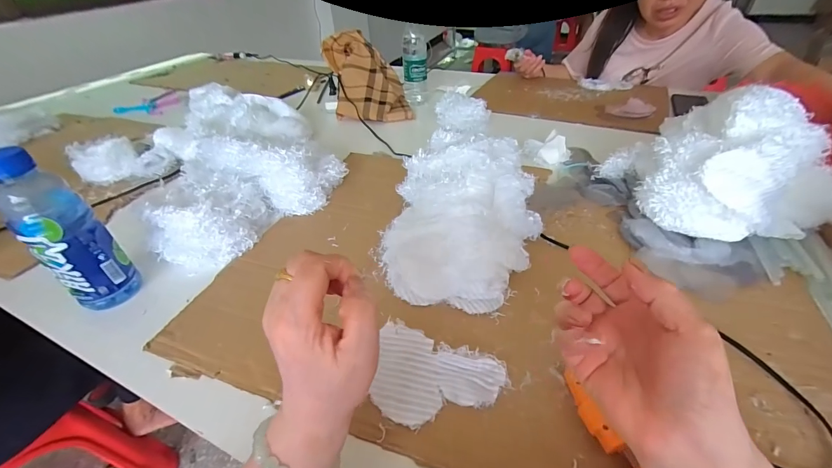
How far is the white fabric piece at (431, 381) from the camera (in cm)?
36.1
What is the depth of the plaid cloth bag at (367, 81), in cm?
100.4
